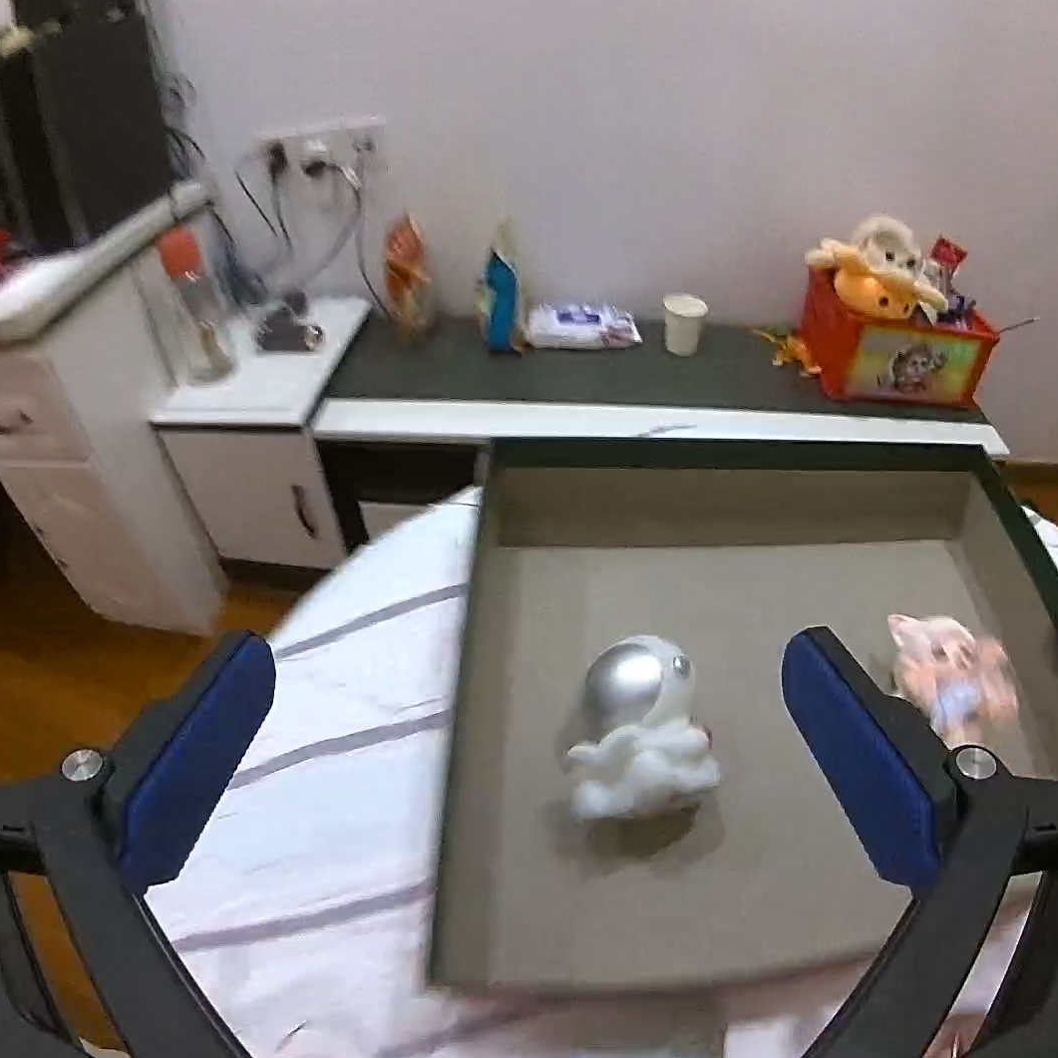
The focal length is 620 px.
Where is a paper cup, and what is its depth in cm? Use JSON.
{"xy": [684, 310], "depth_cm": 98.6}
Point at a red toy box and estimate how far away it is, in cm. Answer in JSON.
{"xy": [867, 359], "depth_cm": 88.4}
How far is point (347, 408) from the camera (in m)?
0.939
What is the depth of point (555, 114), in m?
0.912
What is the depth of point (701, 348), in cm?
104.9
